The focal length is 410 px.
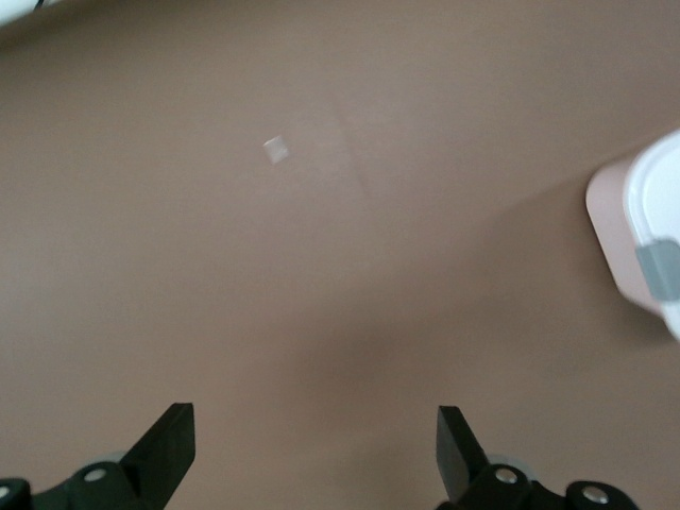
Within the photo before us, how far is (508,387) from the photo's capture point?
0.593 metres

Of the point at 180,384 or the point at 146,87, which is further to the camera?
the point at 180,384

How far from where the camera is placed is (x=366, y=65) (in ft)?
1.739

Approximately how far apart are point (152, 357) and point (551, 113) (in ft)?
2.132

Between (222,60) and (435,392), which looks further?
(435,392)

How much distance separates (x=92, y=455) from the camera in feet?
2.064

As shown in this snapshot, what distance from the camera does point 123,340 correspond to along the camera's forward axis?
602mm

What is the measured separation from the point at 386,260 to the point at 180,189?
0.300m

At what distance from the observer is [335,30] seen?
525 millimetres

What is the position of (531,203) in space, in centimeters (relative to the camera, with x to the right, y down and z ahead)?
(25.3, -7.5, 55.0)

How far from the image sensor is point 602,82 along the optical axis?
0.523 meters

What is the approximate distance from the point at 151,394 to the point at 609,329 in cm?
67.2

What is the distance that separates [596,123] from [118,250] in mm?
671

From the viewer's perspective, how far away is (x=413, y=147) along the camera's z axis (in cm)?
54.4

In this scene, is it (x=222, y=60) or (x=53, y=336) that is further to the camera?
(x=53, y=336)

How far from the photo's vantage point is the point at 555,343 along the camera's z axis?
0.580 meters

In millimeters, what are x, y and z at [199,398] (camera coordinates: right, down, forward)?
(-214, 207, 610)
